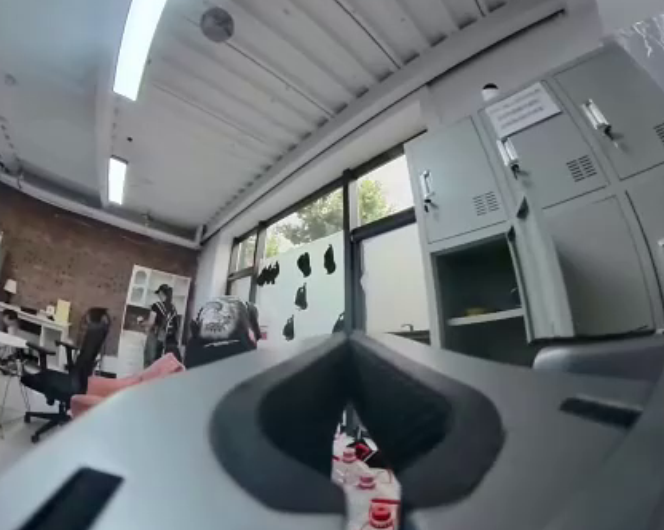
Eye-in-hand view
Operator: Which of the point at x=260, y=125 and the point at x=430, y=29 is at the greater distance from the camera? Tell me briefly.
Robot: The point at x=260, y=125 is farther.
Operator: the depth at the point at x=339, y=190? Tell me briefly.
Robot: Depth: 2.3 m.
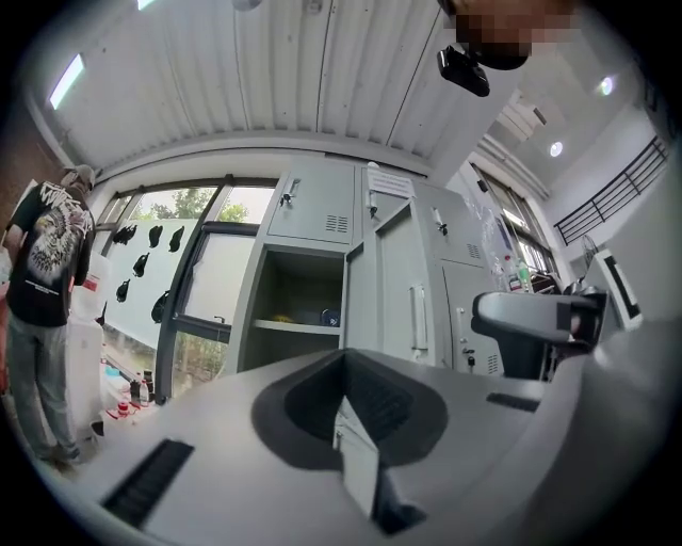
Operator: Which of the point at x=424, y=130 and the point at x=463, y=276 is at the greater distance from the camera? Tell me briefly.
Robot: The point at x=424, y=130 is farther.
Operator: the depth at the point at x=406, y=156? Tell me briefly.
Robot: Depth: 1.4 m.
